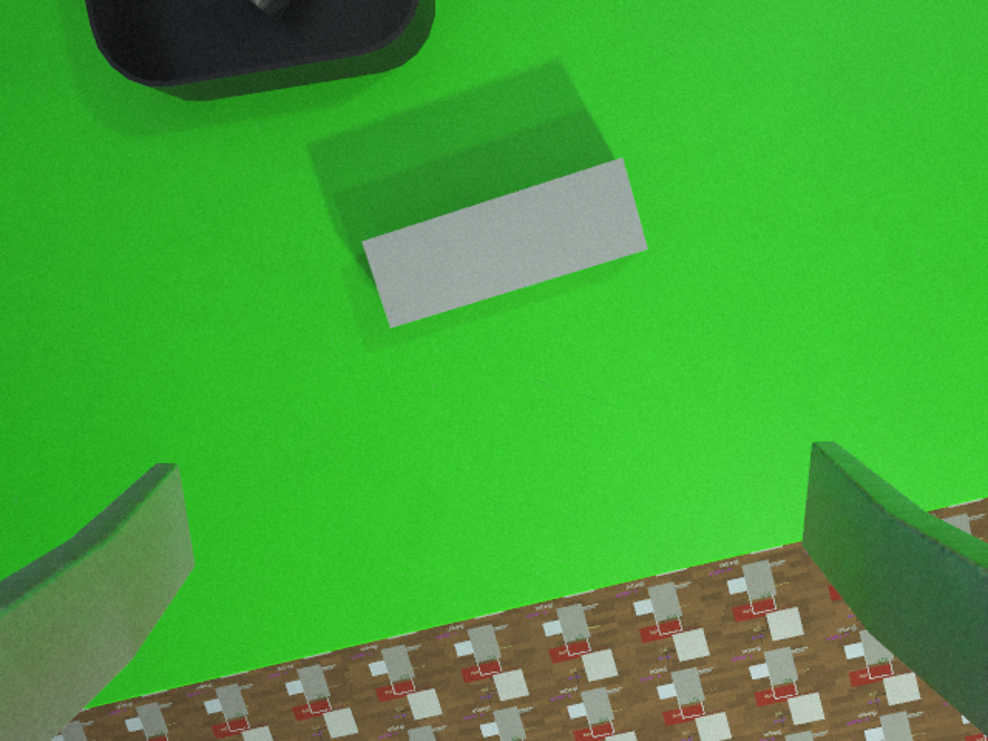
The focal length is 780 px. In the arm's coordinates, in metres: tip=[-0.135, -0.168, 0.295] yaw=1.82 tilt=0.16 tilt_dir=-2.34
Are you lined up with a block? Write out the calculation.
Block: at (507, 243)
Spot straight below the gripper: (536, 326)
Error right in the picture ≈ -0.012 m
Error up in the picture ≈ 0.044 m
Picture right, in the arm's axes = (cos(yaw), sin(yaw)) = (cos(1.82), sin(1.82)) = (-0.247, 0.969)
Picture up, in the arm's axes = (-sin(yaw), cos(yaw)) = (-0.969, -0.247)
Move = error right × picture right + error up × picture up = -0.012 × (-0.247, 0.969) + 0.044 × (-0.969, -0.247) = (-0.040, -0.022) m
New position = tip + move = (-0.135, -0.168) + (-0.040, -0.022) = (-0.175, -0.190) m
Length of the move = √((-0.040)² + (-0.022)²) = 0.046 m
Lined up (within 0.02 m)? 0.046 ≥ 0.02, so no
